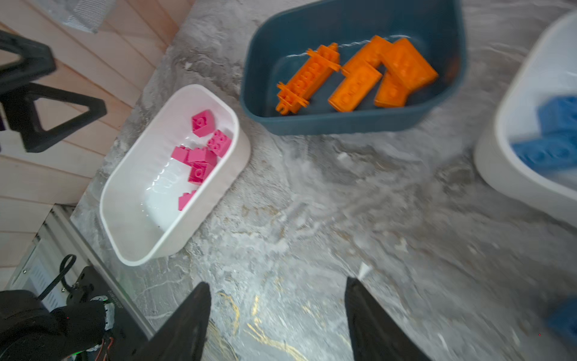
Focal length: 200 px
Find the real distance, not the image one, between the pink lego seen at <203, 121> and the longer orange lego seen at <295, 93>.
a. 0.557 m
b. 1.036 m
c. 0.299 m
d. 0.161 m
d
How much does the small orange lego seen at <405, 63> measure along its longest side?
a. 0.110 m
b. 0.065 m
b
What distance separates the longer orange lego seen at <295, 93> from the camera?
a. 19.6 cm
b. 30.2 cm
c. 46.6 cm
b
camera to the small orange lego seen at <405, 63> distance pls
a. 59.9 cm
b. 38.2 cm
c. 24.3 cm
c
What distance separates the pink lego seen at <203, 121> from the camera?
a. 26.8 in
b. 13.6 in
b
